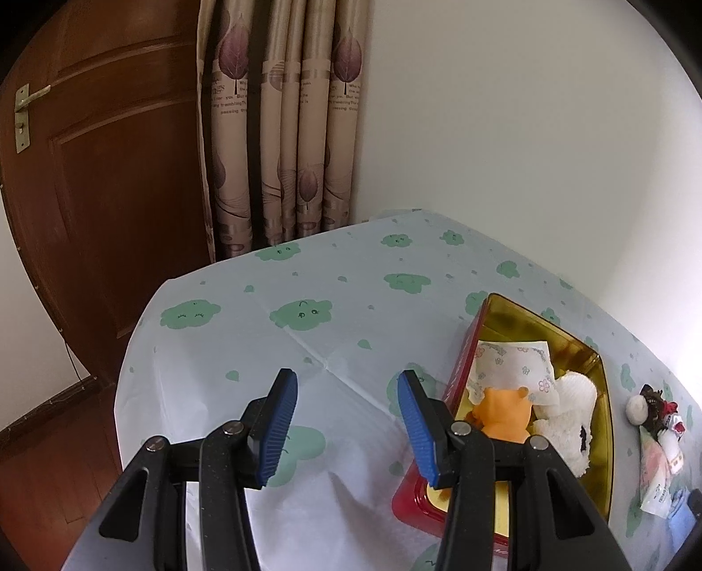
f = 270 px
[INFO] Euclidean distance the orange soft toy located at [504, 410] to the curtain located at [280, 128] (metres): 0.669
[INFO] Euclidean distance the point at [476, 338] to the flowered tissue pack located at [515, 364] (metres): 0.061
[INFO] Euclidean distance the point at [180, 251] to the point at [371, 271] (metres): 0.485
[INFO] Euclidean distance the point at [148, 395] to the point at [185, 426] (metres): 0.057
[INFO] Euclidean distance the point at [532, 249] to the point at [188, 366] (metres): 0.601
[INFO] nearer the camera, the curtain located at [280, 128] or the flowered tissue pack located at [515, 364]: flowered tissue pack
